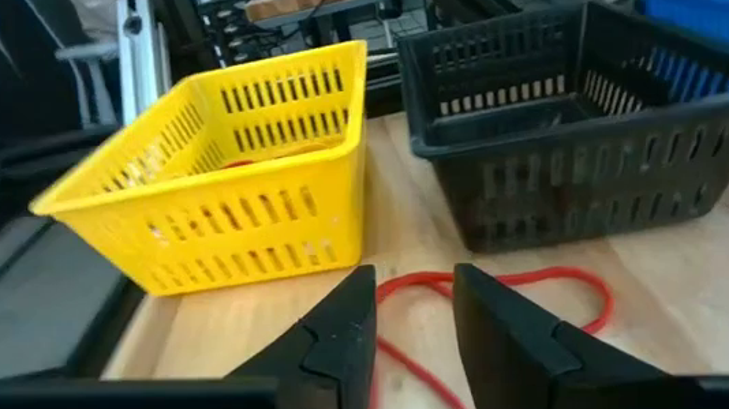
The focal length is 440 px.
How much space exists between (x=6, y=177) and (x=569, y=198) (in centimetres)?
39.2

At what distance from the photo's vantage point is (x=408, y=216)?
0.199m

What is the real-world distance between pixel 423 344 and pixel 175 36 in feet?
0.784

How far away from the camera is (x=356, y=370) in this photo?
7.1 cm

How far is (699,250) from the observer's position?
143 mm

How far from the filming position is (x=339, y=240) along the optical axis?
0.532 ft

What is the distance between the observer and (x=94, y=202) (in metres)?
0.146

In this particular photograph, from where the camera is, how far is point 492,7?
0.909ft

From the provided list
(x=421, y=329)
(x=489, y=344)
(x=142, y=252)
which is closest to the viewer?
(x=489, y=344)

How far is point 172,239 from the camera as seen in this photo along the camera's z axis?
0.521 ft

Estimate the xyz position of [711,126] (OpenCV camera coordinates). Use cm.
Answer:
(10.1, -2.3, 12.5)

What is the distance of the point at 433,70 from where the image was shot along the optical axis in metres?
0.266

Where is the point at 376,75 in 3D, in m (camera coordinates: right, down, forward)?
(0.009, -0.095, 0.329)

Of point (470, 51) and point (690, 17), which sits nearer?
point (690, 17)

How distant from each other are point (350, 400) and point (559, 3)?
0.254 metres

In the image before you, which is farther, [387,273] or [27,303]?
[27,303]

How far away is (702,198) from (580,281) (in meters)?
0.050
